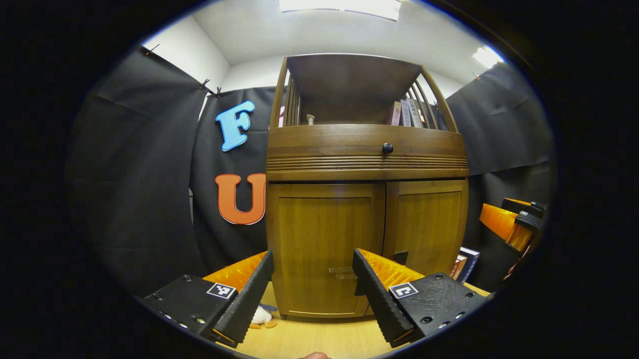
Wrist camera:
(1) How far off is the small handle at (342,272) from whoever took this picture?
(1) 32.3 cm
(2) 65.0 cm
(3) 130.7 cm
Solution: (1) 32.3 cm
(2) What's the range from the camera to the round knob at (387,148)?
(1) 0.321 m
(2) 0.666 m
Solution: (1) 0.321 m
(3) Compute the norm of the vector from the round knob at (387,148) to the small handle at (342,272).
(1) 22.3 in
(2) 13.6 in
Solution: (2) 13.6 in
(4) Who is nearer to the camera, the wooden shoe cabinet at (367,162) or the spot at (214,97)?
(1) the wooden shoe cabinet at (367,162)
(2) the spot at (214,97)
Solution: (1) the wooden shoe cabinet at (367,162)
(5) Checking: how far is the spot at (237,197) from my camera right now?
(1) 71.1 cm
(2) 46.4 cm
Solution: (1) 71.1 cm
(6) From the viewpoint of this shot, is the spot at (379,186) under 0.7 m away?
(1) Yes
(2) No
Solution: (1) Yes
